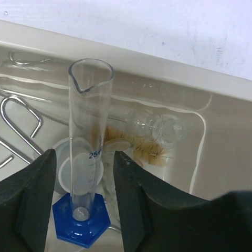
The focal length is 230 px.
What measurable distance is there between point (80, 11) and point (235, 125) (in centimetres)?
18.9

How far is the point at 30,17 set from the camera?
21.9 cm

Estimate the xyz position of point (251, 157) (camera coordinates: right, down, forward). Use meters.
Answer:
(0.103, 0.026, 0.206)

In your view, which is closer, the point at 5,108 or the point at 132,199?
the point at 132,199

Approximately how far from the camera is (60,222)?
0.632 ft

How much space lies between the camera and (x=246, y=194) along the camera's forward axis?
0.122ft

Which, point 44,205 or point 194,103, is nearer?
point 44,205

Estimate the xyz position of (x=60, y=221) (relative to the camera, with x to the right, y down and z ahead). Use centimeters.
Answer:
(-5.7, 8.4, 19.3)

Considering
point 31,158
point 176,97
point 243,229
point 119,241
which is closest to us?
point 243,229

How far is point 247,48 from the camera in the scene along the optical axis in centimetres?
31.1

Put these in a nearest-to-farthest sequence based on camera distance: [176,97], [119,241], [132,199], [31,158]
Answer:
[132,199]
[176,97]
[31,158]
[119,241]

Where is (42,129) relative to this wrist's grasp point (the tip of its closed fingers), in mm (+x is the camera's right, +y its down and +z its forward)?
(-63, -15, 89)

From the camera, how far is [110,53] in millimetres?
110

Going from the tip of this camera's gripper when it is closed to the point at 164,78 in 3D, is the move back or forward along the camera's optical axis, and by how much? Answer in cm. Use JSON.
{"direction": "back", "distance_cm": 2.5}

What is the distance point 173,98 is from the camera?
0.684 ft

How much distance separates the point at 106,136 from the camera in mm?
252

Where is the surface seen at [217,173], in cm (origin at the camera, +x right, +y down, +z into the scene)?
(8.8, 4.7, 23.8)

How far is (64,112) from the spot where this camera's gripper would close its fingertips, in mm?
108

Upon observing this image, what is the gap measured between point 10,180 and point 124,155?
2.49 inches

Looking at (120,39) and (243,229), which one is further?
(120,39)

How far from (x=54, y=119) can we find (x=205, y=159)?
0.540 feet

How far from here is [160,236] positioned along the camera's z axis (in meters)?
0.061

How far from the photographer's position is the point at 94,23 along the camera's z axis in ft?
0.796

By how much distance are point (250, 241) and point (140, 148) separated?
0.232m

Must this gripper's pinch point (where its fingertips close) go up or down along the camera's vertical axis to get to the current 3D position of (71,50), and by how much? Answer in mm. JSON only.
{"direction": "up", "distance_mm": 53}

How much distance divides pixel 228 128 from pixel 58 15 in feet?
0.662

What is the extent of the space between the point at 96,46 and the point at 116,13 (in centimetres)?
16.5
